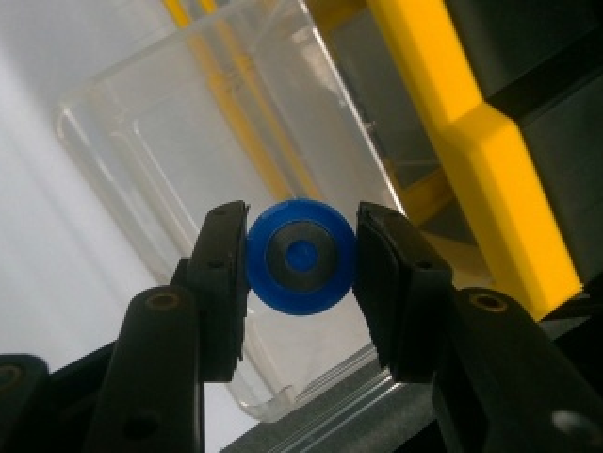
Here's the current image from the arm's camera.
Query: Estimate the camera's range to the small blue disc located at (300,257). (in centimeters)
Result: That's 10.0 cm.
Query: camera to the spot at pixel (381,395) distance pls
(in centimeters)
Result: About 137.8 cm.
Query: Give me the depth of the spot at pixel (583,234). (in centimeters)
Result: It's about 13.3 cm away.
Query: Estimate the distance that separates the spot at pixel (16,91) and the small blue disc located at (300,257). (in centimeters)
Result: The distance is about 36.8 cm.
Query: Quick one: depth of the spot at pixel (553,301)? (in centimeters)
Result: Maybe 13.5 cm.
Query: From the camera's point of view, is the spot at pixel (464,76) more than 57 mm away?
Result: Yes.
